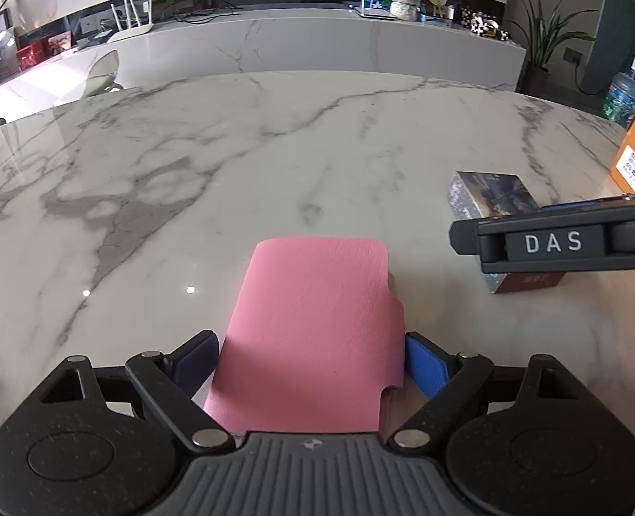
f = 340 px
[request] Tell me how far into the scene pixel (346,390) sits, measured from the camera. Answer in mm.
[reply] About 121 mm from the camera.
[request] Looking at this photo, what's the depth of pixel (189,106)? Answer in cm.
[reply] Its depth is about 33 cm.
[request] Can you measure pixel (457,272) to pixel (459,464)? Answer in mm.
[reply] My estimate is 160 mm.
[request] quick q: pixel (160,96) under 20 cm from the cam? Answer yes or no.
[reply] No
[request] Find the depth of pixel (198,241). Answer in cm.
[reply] Somewhere near 21 cm.
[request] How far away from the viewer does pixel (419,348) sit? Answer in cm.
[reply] Looks like 12 cm.
